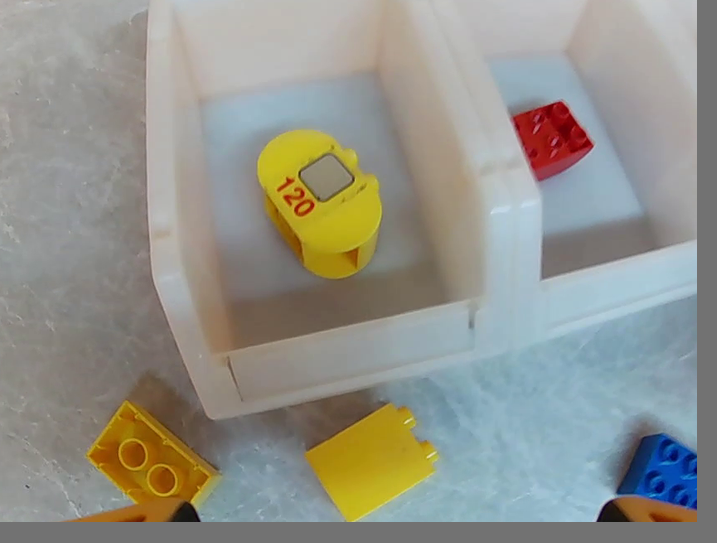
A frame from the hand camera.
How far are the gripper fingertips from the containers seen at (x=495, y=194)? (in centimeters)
~12.1 centimeters

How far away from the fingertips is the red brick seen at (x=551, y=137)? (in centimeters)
~21.7 centimeters

